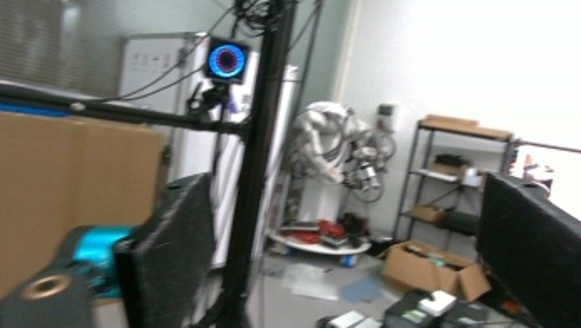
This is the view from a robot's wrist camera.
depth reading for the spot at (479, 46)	2.95 m
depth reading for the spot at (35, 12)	2.02 m
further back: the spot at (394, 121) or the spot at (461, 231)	the spot at (394, 121)
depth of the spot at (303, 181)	3.19 m
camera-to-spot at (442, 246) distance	3.05 m
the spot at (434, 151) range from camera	3.21 m
